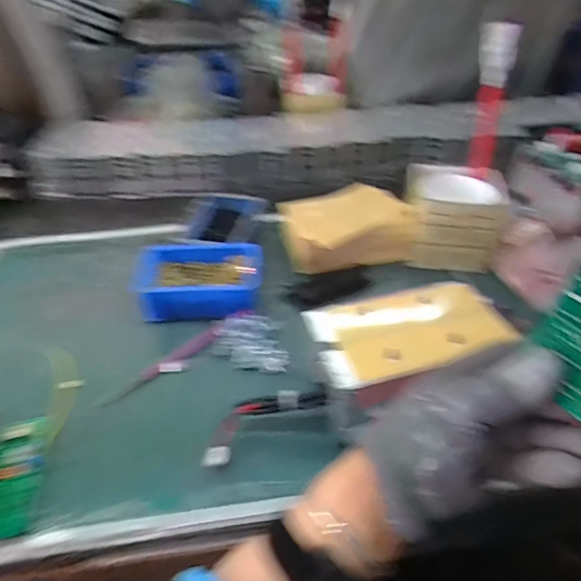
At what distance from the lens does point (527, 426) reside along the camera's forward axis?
0.281 meters

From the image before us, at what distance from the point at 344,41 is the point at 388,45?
0.457 ft

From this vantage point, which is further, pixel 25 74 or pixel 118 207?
pixel 25 74

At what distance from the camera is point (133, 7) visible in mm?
1544

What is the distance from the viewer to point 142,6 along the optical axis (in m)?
1.529

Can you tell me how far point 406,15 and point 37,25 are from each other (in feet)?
2.408

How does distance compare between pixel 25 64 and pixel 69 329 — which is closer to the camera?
pixel 69 329

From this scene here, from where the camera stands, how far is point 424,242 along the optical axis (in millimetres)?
661

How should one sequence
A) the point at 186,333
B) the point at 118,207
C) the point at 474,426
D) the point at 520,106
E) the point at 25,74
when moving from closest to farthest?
the point at 474,426 → the point at 186,333 → the point at 118,207 → the point at 25,74 → the point at 520,106

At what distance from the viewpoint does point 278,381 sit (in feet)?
1.652

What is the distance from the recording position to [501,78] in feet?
1.873

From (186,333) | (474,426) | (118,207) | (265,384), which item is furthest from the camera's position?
(118,207)

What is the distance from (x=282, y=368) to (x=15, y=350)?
0.327 meters

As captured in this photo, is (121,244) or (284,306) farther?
(121,244)

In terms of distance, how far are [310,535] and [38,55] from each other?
3.248 feet

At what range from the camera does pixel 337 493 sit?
265 millimetres

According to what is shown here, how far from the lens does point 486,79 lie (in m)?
0.587

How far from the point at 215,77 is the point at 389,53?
1.333 ft

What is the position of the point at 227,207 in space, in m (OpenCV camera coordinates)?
(-0.101, -0.132, 0.736)

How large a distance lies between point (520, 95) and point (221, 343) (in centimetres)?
93.5

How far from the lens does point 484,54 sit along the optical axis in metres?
0.575

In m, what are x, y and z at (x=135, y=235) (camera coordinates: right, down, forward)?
(-0.239, -0.086, 0.714)

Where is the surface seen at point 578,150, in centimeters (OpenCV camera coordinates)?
(49.4, -24.0, 79.3)
